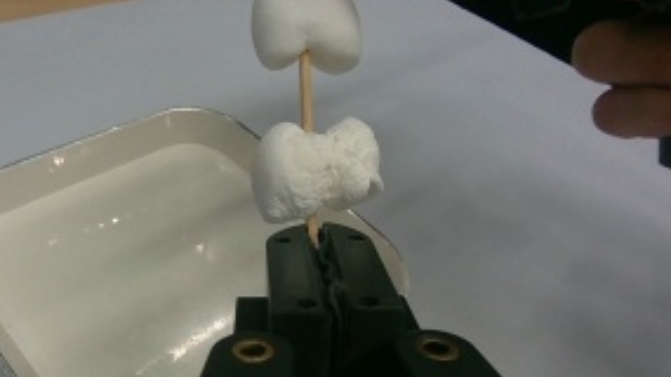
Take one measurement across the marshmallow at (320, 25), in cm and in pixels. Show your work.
Actual size ≈ 2.1 cm
Endpoints: (252, 22), (358, 27)
Apparent size = sqrt((358 - 252)^2 + (27 - 22)^2) = 106 px
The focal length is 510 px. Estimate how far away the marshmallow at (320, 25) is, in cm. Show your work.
Distance from the camera = focal length * actual size / apparent size = 510 * 2.1 / 106 = 10.1 cm
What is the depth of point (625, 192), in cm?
32.0
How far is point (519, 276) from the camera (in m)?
0.252
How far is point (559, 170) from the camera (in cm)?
32.2
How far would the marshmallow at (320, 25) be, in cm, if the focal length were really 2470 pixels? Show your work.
Distance from the camera = focal length * actual size / apparent size = 2470 * 2.1 / 106 = 48.9 cm
